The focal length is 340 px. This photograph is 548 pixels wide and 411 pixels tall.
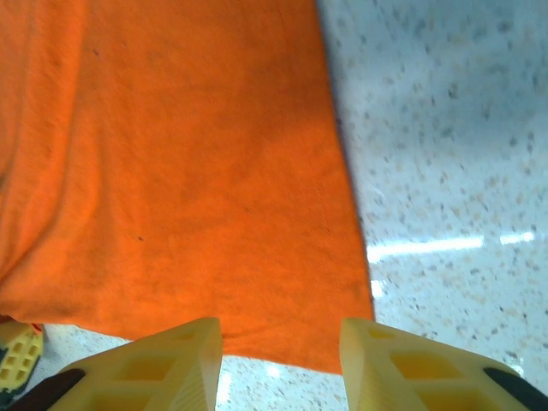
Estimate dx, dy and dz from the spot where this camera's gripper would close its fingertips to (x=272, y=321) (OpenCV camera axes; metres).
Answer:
(-0.003, 0.032, 0.104)

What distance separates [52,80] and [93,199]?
74 mm

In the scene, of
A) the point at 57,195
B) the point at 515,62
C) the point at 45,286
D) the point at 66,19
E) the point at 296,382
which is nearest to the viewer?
the point at 515,62

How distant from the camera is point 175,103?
16.1 cm

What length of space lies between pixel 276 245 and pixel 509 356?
4.50 inches

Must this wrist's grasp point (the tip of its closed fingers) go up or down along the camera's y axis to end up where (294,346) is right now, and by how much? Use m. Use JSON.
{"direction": "down", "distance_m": 0.047}

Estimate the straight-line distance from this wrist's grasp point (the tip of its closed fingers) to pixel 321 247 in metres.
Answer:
0.072

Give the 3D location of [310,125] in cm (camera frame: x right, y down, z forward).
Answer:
(1.4, -3.4, 13.5)

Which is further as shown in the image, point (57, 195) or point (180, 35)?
point (57, 195)

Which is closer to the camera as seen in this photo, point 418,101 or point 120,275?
point 418,101

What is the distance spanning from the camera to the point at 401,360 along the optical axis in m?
0.070

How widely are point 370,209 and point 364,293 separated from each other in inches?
1.75

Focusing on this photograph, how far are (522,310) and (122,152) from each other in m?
0.208

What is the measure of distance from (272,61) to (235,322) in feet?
0.508

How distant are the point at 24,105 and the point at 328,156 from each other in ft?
0.655

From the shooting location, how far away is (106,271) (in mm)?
249

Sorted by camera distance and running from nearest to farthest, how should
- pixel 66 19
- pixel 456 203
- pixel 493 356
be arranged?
pixel 456 203
pixel 493 356
pixel 66 19

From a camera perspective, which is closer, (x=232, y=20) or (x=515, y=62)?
(x=515, y=62)

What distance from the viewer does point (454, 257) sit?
0.136 m

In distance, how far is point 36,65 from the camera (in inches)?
7.52

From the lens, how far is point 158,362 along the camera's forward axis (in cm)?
7.1

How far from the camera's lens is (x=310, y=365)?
0.200 metres

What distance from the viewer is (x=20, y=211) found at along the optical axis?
0.857 feet

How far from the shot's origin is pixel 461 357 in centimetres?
6.6

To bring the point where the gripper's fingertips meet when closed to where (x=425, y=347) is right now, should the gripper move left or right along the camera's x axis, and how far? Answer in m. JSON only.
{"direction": "right", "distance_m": 0.031}

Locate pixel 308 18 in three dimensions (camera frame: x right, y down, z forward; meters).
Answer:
(0.012, -0.069, 0.121)

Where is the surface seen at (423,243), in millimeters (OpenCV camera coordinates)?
(62, 14, 140)
